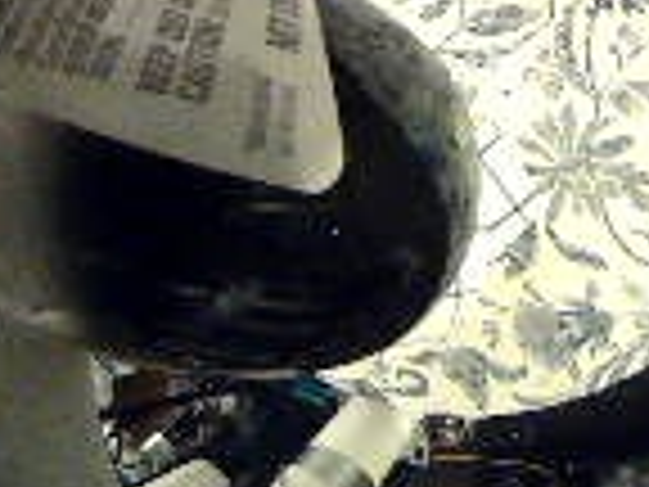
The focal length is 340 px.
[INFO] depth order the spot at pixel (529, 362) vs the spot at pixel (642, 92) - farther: the spot at pixel (529, 362)
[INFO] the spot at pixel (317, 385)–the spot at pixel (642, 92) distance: 61.8 cm
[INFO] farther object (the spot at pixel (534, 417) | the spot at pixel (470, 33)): the spot at pixel (534, 417)
